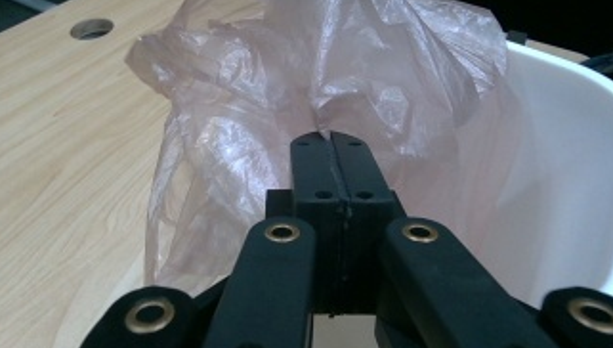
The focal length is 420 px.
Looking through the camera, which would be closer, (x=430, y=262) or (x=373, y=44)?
(x=430, y=262)

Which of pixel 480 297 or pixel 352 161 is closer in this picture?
pixel 480 297

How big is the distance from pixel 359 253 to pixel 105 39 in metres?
0.472

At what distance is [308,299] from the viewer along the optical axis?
6.1cm

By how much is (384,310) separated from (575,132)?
0.438 feet

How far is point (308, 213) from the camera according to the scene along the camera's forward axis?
8.5 cm

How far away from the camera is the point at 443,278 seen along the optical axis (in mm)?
65

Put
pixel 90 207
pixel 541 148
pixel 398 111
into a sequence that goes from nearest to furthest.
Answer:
1. pixel 398 111
2. pixel 541 148
3. pixel 90 207

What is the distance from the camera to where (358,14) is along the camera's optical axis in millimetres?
151

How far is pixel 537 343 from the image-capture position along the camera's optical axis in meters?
0.053

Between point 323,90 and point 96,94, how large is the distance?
33.2 cm

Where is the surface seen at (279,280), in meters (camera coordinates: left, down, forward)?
(0.004, 0.016, 0.064)

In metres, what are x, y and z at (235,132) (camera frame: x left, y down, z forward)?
(0.025, -0.015, 0.146)

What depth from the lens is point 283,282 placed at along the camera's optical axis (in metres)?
0.064

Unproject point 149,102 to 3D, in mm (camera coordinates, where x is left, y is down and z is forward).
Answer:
(148, -68, 385)

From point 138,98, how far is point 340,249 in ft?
1.171

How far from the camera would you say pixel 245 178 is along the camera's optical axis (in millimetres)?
139

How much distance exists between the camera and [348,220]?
8.5 cm

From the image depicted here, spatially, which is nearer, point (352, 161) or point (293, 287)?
point (293, 287)

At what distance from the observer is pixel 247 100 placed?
0.501ft

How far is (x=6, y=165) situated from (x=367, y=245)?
35.4cm

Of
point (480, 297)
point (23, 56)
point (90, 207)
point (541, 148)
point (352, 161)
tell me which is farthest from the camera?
point (23, 56)

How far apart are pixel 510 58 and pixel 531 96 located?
1.9 cm
